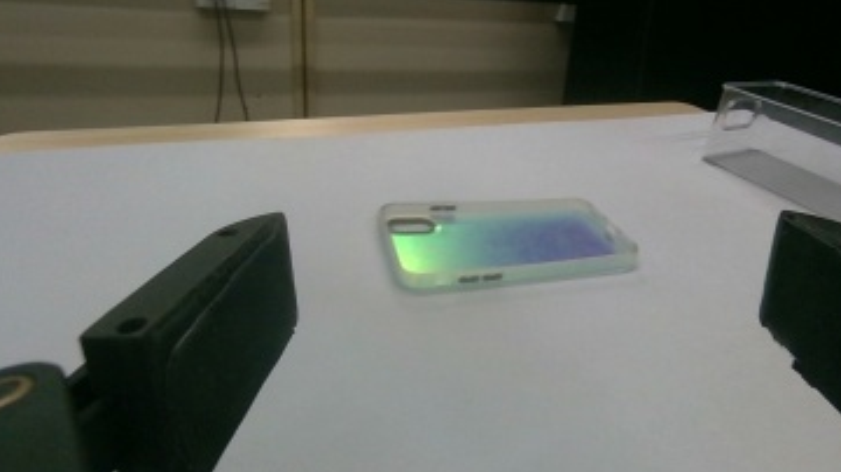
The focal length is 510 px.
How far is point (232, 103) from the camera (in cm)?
138.0
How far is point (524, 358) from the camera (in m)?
0.229
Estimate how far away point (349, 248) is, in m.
0.284
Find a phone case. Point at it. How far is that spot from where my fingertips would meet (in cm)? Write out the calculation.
Where the fingertips would meet: at (518, 235), depth ≈ 11.4 cm
Phone case: at (508, 246), depth ≈ 30.5 cm
Ahead = object depth - fingertip depth = 30.5 - 11.4 = 19.1 cm
Right of the fingertips ≈ 1.0 cm
Down from the fingertips ≈ 1.9 cm
Straight-line distance = √(ahead² + right² + down²) = √(19.1² + 1.0² + 1.9²) = 19.2 cm
